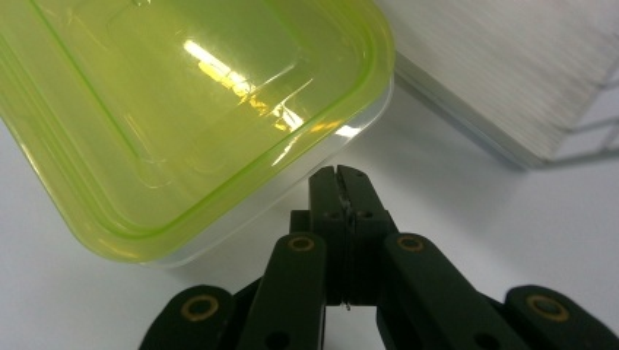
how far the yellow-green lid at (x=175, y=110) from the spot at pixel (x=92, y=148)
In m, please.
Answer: Around 0.041 m, point to point.
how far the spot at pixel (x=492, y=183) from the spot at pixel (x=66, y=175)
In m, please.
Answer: It comes to 0.196 m.
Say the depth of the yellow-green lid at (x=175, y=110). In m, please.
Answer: 0.145 m or so.
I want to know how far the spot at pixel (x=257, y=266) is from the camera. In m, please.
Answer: Roughly 0.145 m.
